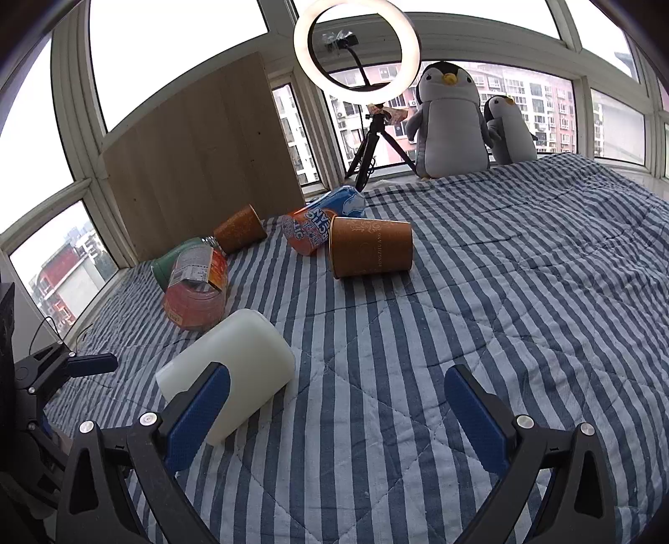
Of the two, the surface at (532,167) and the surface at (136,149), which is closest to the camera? The surface at (532,167)
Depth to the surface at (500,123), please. 17.1 inches
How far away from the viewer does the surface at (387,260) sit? 10.4 inches
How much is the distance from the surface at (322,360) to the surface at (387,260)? 4.8 inches
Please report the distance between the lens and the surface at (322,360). 8.7 inches
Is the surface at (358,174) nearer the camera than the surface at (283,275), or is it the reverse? The surface at (283,275)
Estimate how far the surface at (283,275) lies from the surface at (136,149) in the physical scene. 23.7 inches
